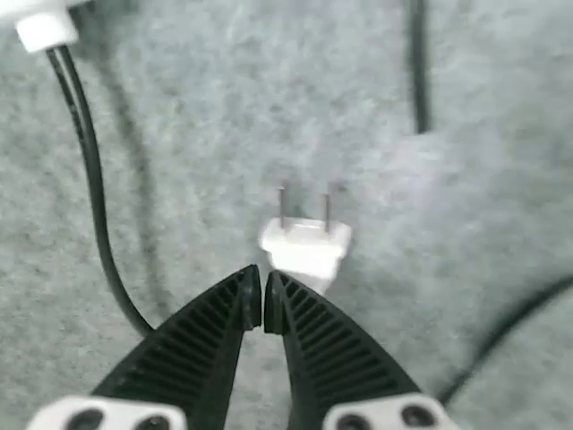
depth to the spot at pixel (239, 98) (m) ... 0.108
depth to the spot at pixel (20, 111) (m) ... 0.111
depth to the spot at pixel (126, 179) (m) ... 0.120
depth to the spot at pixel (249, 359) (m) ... 0.152
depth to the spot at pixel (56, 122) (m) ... 0.112
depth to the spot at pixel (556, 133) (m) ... 0.111
